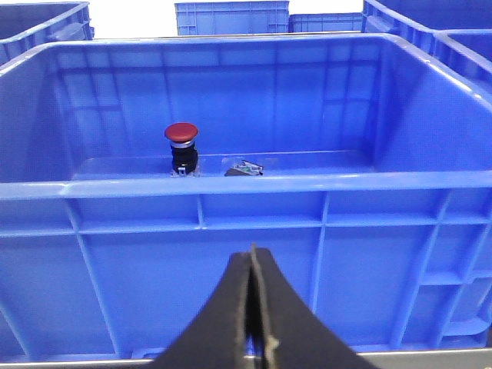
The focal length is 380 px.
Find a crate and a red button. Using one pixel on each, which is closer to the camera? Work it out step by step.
Crate: at (236, 17), depth ≈ 148.5 cm
Red button: at (178, 132), depth ≈ 44.4 cm
Depths: 44.4 < 148.5
Closer: red button
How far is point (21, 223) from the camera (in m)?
0.207
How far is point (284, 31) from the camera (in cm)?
151.4
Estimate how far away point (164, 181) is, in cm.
19.9
